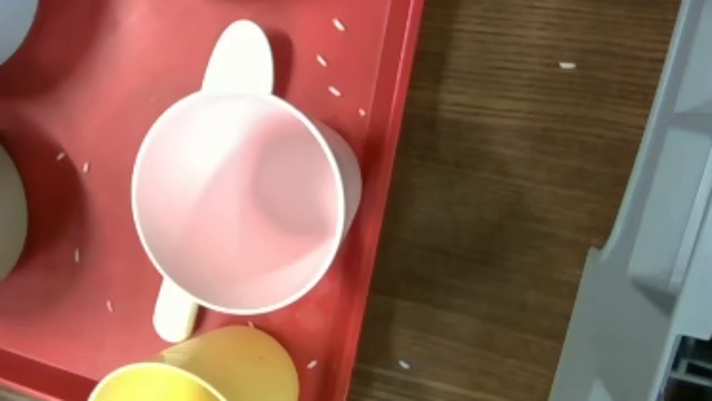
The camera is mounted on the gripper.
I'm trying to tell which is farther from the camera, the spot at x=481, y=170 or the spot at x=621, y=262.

spot at x=481, y=170

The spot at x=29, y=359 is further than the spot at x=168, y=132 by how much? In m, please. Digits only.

0.12

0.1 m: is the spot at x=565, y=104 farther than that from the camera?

Yes

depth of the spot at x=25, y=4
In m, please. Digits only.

0.29

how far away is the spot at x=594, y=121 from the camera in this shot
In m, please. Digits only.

0.26

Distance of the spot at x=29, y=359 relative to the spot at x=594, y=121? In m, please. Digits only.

0.32

